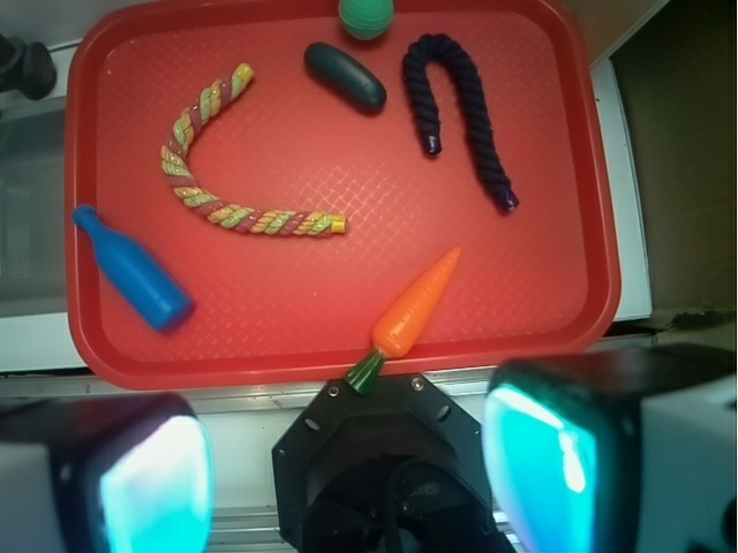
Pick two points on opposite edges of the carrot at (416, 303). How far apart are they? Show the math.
Physical span ≈ 12.8 cm
Opposite edges: (356, 390), (455, 248)
Span in the image = sqrt((455 - 356)^2 + (390 - 248)^2) = 173 px
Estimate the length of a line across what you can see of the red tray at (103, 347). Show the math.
Physical span ≈ 41.3 cm
Opposite edges: (65, 201), (603, 169)
Span in the image = sqrt((603 - 65)^2 + (201 - 169)^2) = 539 px
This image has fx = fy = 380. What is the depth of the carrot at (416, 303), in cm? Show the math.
Depth = focal length * physical span / span in the image = 380 * 12.8 / 173 = 28.1 cm
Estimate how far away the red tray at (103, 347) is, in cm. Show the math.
Depth = focal length * physical span / span in the image = 380 * 41.3 / 539 = 29.1 cm
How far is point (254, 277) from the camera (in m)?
0.288
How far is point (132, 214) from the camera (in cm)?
28.9
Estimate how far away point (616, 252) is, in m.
0.278
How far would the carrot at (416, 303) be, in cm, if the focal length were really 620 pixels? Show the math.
Depth = focal length * physical span / span in the image = 620 * 12.8 / 173 = 45.9 cm
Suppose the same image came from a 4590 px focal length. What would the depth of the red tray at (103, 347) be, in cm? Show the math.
Depth = focal length * physical span / span in the image = 4590 * 41.3 / 539 = 351.7 cm
